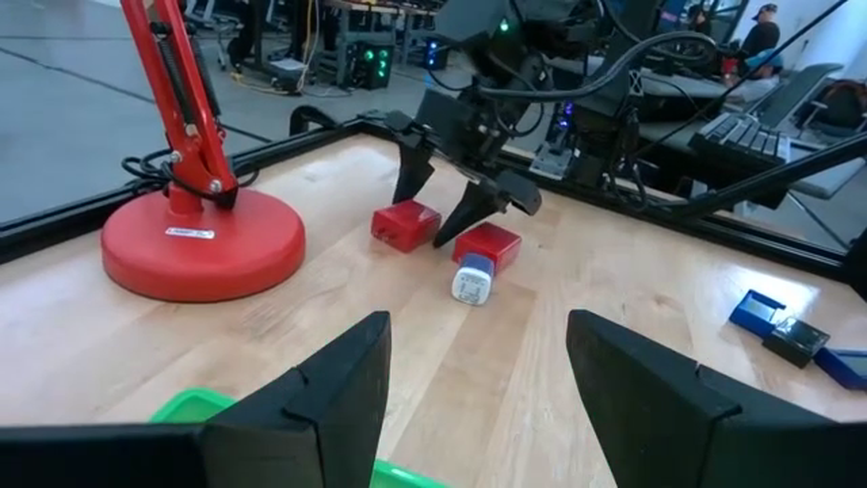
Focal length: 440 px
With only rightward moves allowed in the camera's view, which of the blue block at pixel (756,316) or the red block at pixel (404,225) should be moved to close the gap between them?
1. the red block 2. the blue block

1. the red block

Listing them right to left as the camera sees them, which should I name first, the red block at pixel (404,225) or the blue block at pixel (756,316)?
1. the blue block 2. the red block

1. the blue block

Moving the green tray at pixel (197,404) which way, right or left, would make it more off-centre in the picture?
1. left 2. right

1. left

